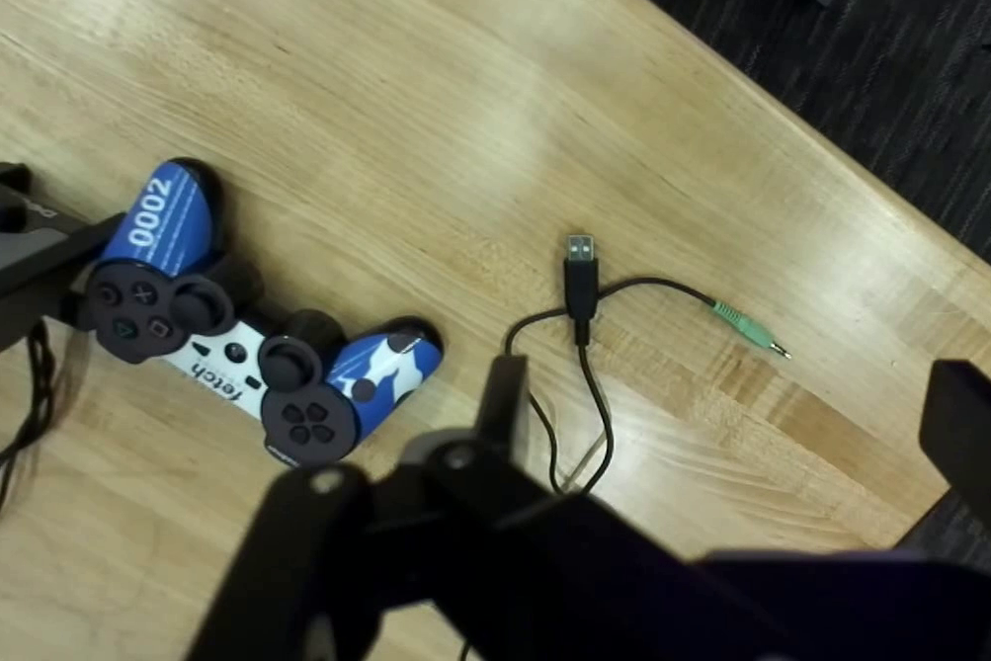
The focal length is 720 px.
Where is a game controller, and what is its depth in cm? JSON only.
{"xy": [315, 382], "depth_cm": 32.6}
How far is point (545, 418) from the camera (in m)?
0.379
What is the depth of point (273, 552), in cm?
9.1
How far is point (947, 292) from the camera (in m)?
0.367
